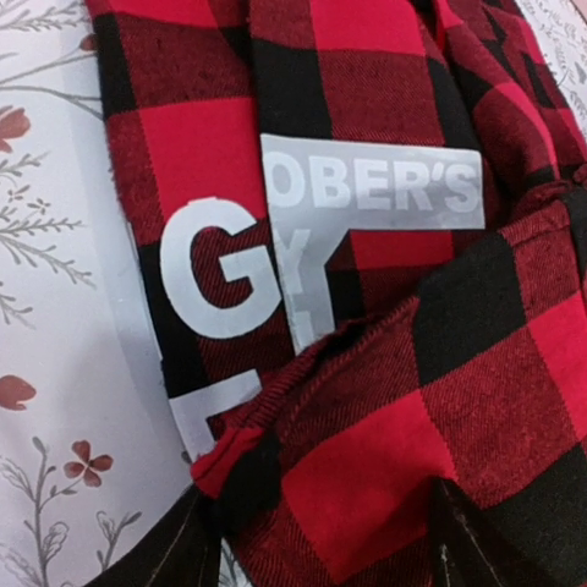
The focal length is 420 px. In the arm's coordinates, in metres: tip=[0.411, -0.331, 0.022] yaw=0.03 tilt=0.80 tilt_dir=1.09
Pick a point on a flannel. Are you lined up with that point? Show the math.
Flannel: at (494, 361)
Where the gripper would land, going straight down: (325, 498)
Error right in the image ≈ 0.033 m
Error up in the image ≈ 0.033 m
Image right, in the arm's axes = (cos(yaw), sin(yaw)) = (cos(0.03), sin(0.03)) = (1.000, 0.030)
Image up, in the arm's axes = (-sin(yaw), cos(yaw)) = (-0.030, 1.000)
Move = error right × image right + error up × image up = 0.033 × (1.000, 0.030) + 0.033 × (-0.030, 1.000) = (0.032, 0.034) m
New position = tip + move = (0.411, -0.331) + (0.032, 0.034) = (0.443, -0.297) m
Length of the move = √(0.032² + 0.034²) = 0.047 m
Lined up (within 0.02 m)? 0.047 ≥ 0.02, so no
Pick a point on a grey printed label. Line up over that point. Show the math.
Grey printed label: at (329, 188)
Where the gripper would land, going straight down: (325, 498)
Error right in the image ≈ 0.003 m
Error up in the image ≈ 0.083 m
Image right, in the arm's axes = (cos(yaw), sin(yaw)) = (cos(0.03), sin(0.03)) = (1.000, 0.030)
Image up, in the arm's axes = (-sin(yaw), cos(yaw)) = (-0.030, 1.000)
Move = error right × image right + error up × image up = 0.003 × (1.000, 0.030) + 0.083 × (-0.030, 1.000) = (0.001, 0.083) m
New position = tip + move = (0.411, -0.331) + (0.001, 0.083) = (0.412, -0.248) m
Length of the move = √(0.001² + 0.083²) = 0.083 m
Lined up before moving (within 0.02 m)? 0.083 ≥ 0.02, so no
